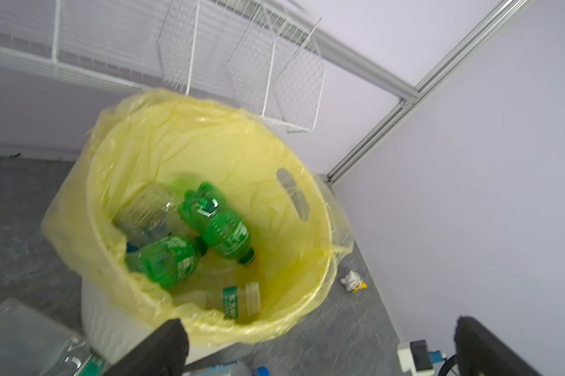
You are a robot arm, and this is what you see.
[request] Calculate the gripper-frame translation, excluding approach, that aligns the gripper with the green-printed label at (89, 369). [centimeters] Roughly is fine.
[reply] 28 left / 26 down
